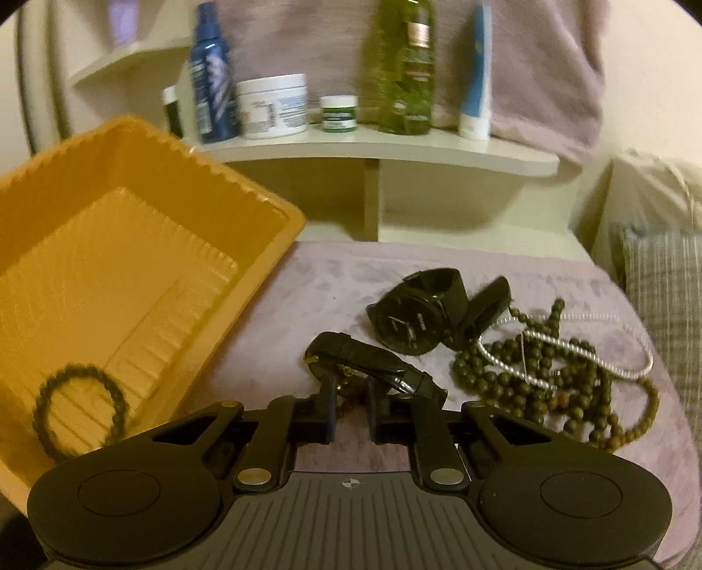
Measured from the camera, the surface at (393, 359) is 16 centimeters away.
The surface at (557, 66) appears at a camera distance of 20 centimeters.
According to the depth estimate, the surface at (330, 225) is 32 centimeters from the camera.
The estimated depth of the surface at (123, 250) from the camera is 22 centimeters.
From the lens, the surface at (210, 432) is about 7 centimeters away.
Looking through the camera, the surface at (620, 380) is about 16 centimeters away.
